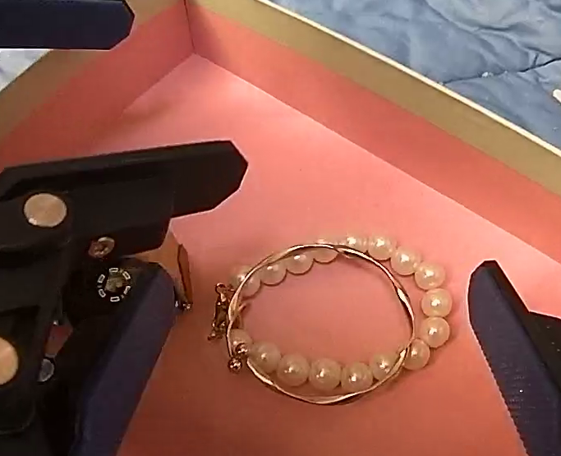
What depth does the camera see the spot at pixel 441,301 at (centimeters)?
Around 15.5 centimeters.
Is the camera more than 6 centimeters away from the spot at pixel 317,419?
Yes
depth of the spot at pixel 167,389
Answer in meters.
That's 0.150 meters.
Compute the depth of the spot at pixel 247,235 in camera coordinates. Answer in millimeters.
About 173 millimeters from the camera.
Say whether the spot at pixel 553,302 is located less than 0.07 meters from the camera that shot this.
No
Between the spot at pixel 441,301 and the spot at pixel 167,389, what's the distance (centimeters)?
9.0 centimeters or so.
